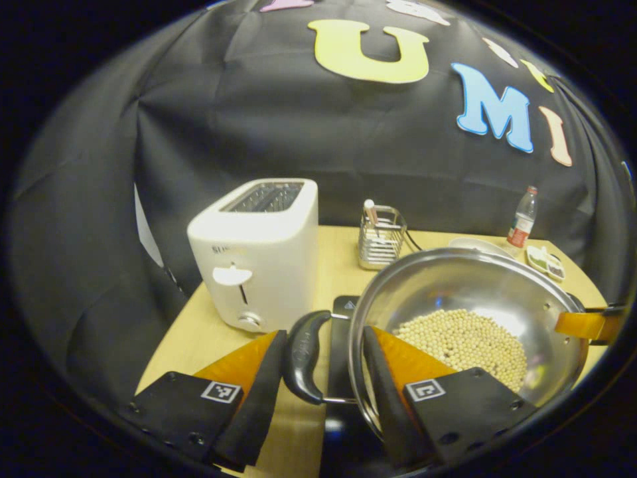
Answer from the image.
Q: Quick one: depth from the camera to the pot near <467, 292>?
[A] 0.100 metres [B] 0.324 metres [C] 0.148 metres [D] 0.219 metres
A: D
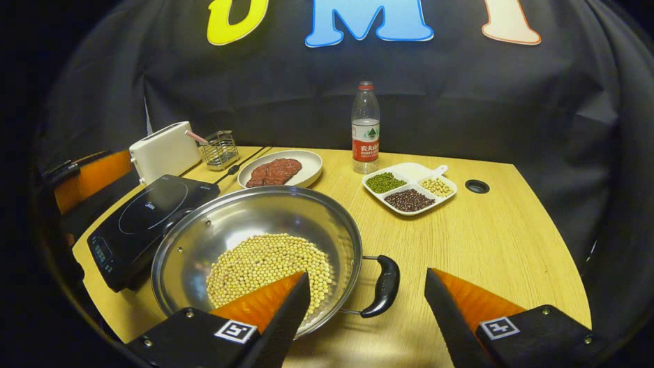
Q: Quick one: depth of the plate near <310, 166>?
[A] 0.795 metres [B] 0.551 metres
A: B
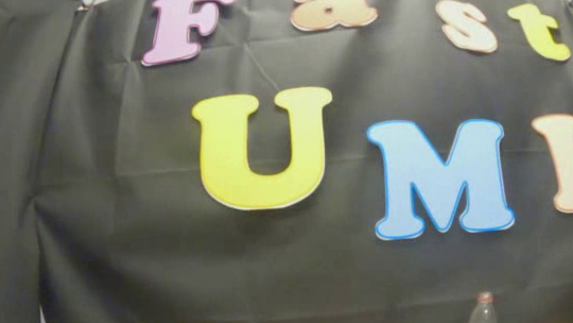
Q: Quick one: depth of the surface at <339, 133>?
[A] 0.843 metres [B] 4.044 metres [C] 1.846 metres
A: A
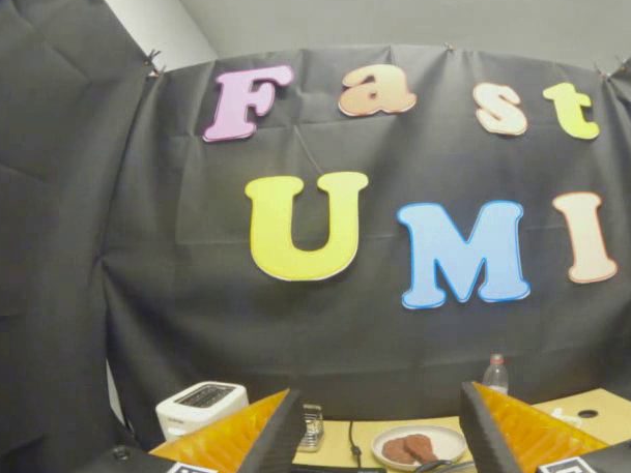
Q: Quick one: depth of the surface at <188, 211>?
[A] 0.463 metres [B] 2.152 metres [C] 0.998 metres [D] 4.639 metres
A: C
